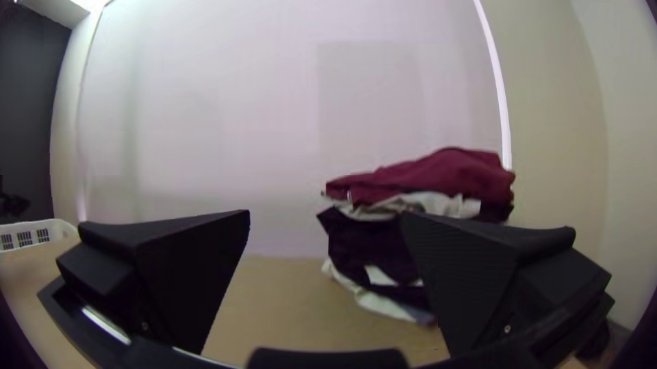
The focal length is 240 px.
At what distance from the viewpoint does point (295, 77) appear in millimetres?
663

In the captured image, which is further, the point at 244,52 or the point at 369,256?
the point at 244,52

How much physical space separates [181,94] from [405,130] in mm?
745

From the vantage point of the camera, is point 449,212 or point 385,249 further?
point 385,249

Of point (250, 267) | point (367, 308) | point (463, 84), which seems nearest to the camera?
point (367, 308)

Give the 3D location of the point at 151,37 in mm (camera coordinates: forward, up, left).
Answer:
(681, 505, 749)

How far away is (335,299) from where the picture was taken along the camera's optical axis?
1.171 feet

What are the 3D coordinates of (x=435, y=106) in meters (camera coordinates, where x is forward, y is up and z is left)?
(0.643, 0.150, -0.319)

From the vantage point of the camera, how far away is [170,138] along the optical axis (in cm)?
68.7

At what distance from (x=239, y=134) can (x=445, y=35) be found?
74.2cm

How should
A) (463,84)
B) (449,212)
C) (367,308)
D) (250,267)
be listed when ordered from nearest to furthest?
1. (449,212)
2. (367,308)
3. (250,267)
4. (463,84)

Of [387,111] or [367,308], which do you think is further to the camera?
[387,111]

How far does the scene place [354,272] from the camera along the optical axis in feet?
1.19

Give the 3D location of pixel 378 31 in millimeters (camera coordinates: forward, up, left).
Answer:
(648, 393, -155)

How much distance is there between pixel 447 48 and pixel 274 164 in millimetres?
660

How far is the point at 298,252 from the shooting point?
64.7 cm

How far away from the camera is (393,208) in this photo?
327mm

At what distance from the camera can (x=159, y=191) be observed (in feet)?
2.26

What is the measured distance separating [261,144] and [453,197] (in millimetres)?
546

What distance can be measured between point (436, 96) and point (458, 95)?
8.0cm

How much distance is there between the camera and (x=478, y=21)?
2.068 feet

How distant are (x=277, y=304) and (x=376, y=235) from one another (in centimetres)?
20.9

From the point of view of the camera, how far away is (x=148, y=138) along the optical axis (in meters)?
0.69
